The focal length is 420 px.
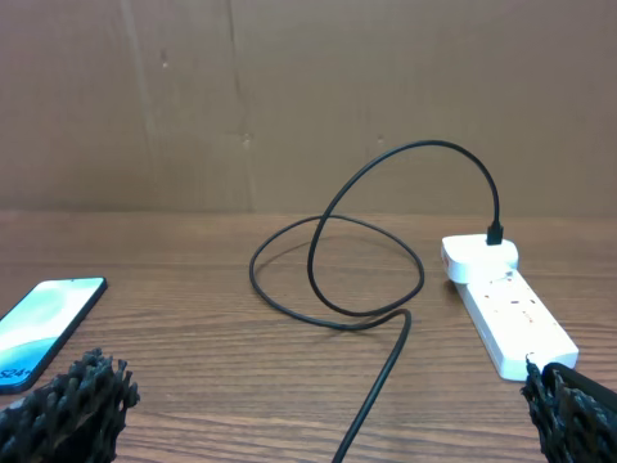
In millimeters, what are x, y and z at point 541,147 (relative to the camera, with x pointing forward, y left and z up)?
(544, -317, 115)

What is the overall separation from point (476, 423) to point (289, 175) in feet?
1.385

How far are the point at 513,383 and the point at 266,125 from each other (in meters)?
0.442

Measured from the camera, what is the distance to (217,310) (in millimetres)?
429

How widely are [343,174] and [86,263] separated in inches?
14.03

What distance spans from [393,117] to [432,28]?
4.60 inches

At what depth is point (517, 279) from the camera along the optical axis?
1.299 feet

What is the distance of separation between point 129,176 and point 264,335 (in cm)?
40.1

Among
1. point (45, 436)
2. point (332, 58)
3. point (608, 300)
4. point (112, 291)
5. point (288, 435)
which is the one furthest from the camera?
point (332, 58)

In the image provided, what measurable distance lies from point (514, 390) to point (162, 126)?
550 millimetres

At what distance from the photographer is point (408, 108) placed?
550mm

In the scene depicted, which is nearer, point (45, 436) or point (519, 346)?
point (45, 436)

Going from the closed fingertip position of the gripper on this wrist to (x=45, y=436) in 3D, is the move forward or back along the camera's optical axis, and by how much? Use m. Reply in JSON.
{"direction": "back", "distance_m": 0.023}

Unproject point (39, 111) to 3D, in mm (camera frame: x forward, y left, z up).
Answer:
(634, 394, 177)

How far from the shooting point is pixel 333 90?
0.554 meters

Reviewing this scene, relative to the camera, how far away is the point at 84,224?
64.7 cm

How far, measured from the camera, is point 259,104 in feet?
1.899

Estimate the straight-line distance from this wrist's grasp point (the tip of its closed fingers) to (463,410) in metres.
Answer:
0.250

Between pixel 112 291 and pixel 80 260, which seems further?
pixel 80 260

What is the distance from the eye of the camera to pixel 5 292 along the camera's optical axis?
48.7 cm

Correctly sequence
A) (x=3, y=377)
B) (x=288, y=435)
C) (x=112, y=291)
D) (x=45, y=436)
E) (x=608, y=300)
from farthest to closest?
(x=112, y=291) > (x=608, y=300) > (x=3, y=377) > (x=288, y=435) > (x=45, y=436)

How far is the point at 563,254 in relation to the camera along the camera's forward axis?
1.587 ft

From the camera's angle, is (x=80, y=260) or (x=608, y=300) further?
(x=80, y=260)

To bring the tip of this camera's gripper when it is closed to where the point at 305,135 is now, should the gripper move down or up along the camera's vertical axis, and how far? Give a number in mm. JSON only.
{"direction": "up", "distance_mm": 169}

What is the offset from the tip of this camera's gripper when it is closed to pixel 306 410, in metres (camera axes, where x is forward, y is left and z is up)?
(0.216, 0.007, -0.099)

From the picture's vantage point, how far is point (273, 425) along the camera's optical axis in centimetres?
30.1

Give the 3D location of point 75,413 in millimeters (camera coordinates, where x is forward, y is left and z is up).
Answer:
(78, 42, -33)
